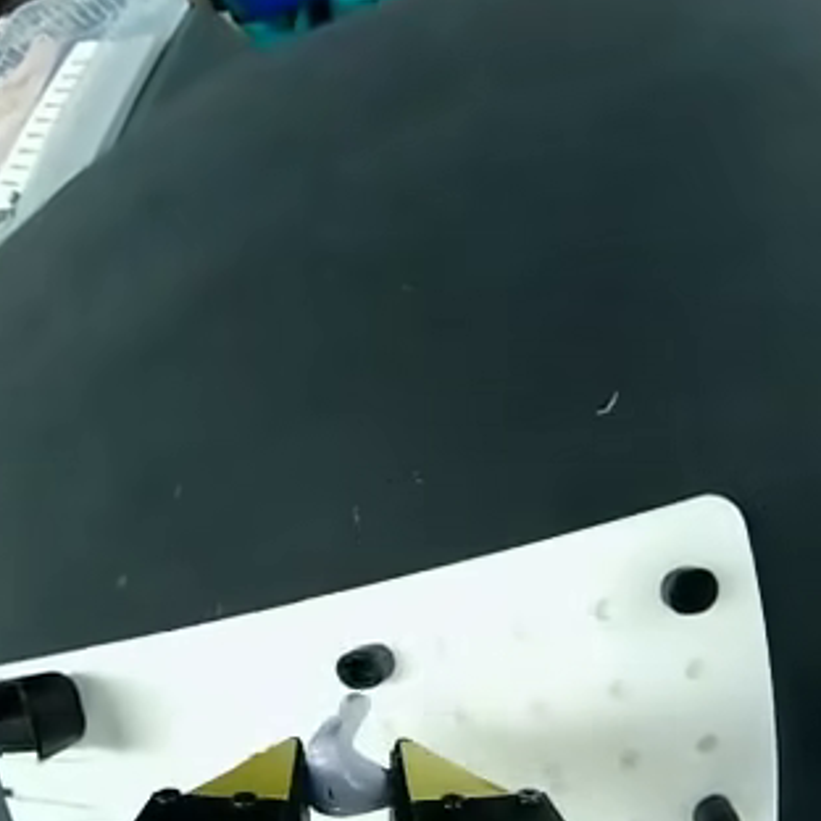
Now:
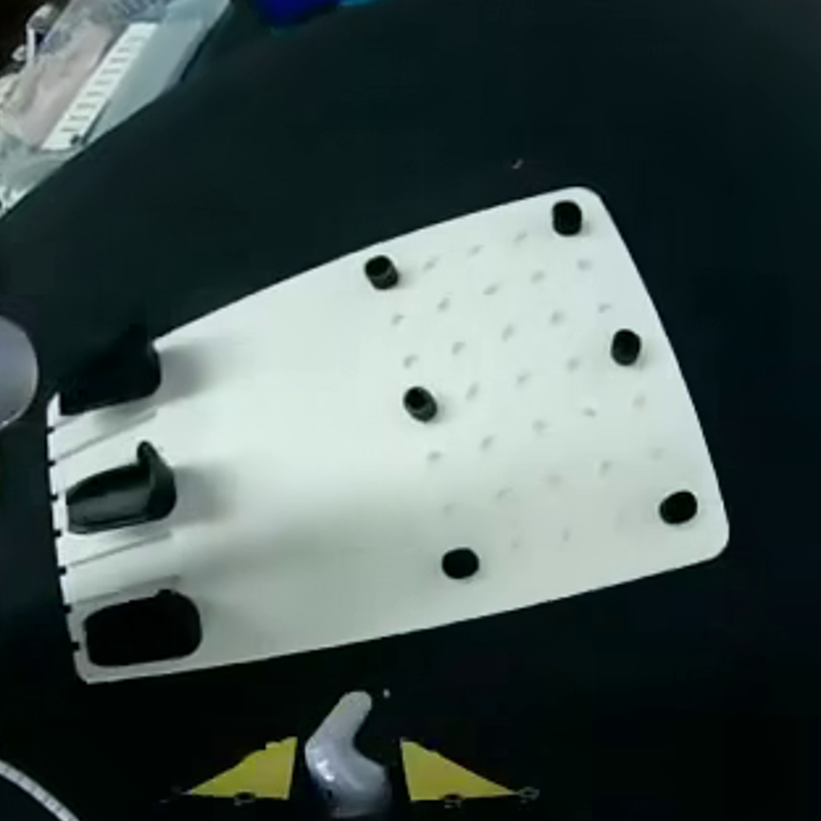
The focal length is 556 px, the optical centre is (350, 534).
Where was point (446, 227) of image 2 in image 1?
[474, 575]
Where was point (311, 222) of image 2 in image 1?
[255, 496]
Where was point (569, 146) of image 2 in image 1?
[700, 371]
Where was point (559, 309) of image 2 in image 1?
[637, 753]
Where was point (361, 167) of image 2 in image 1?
[332, 386]
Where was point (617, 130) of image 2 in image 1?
[778, 333]
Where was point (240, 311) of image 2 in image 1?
[163, 649]
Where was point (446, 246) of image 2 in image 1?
[471, 615]
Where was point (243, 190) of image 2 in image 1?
[155, 402]
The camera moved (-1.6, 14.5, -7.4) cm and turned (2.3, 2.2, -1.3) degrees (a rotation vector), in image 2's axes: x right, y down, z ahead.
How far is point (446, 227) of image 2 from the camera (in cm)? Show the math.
Same point in image 1: (474, 575)
Lens distortion: too large to triangulate
Estimated depth ≈ 20.6 cm
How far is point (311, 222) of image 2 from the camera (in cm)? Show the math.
Same point in image 1: (255, 496)
Lens distortion: too large to triangulate
Estimated depth ≈ 23.7 cm
